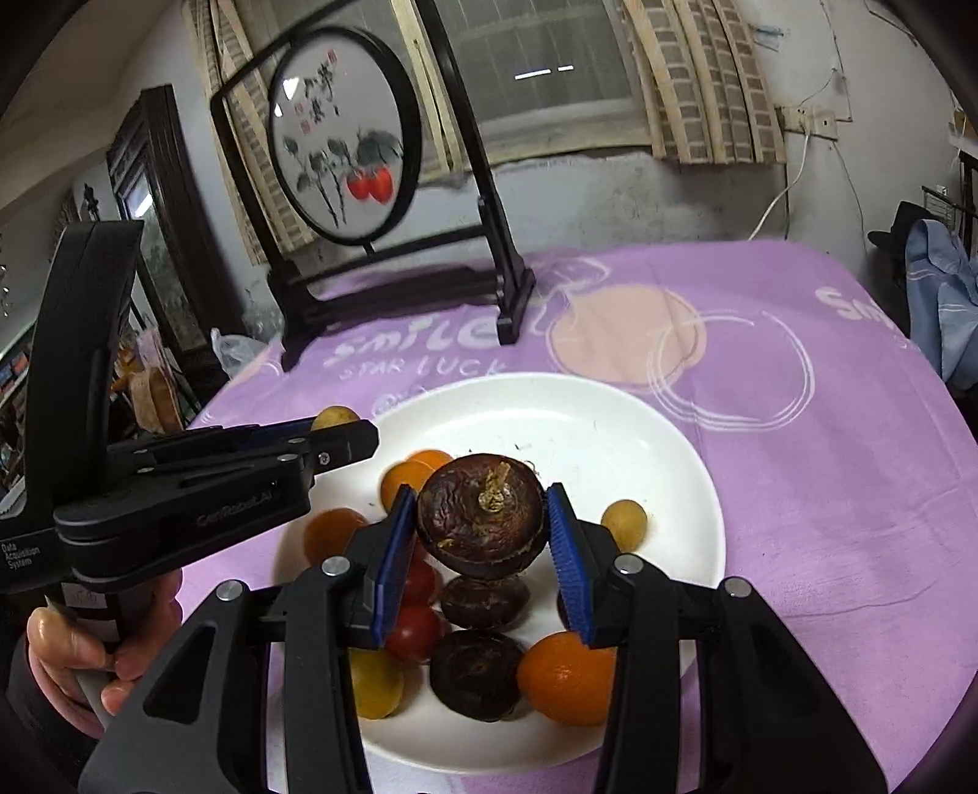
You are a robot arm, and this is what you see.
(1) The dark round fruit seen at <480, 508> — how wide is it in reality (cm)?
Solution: I'd say 3.7 cm.
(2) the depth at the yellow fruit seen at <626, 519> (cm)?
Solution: I'd estimate 16.9 cm.
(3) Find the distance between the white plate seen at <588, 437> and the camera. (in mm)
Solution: Roughly 239 mm from the viewpoint.
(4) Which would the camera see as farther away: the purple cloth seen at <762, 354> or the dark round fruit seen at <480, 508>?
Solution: The purple cloth is more distant.
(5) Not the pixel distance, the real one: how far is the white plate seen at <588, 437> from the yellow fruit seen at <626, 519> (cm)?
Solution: Estimated: 7.8 cm.
